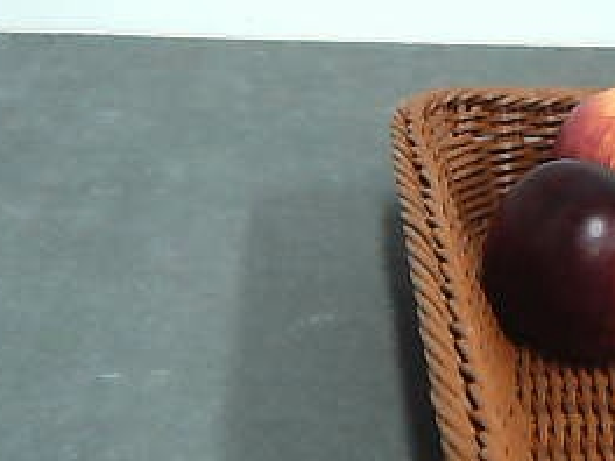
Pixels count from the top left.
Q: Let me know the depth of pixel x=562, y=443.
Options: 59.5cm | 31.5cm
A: 31.5cm
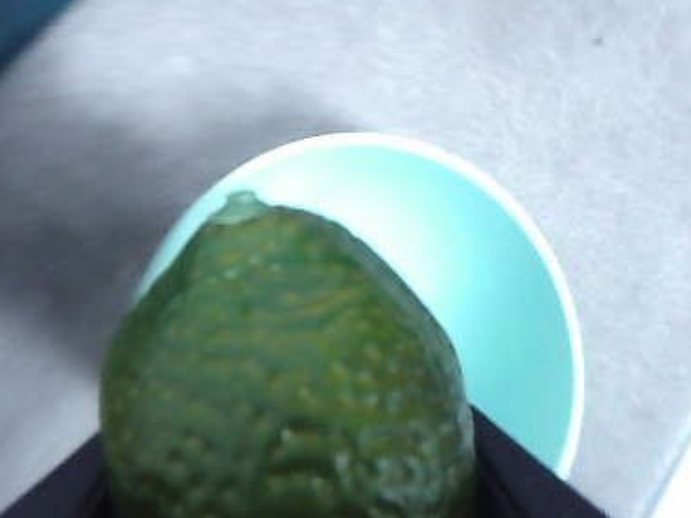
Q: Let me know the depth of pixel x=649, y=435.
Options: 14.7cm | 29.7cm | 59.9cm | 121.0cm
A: 29.7cm
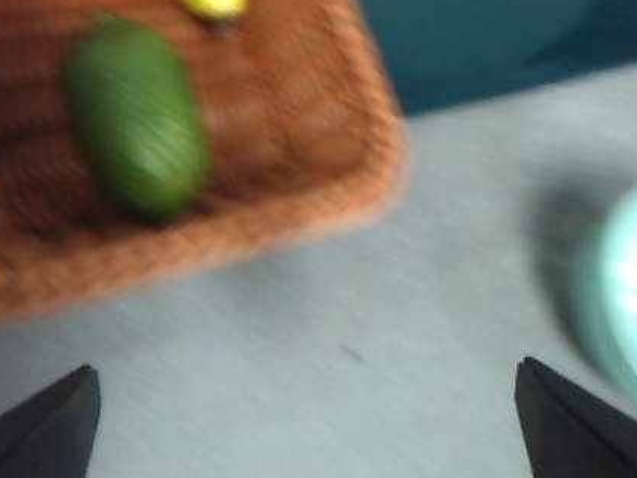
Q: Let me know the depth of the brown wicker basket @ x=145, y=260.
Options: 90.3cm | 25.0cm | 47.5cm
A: 25.0cm
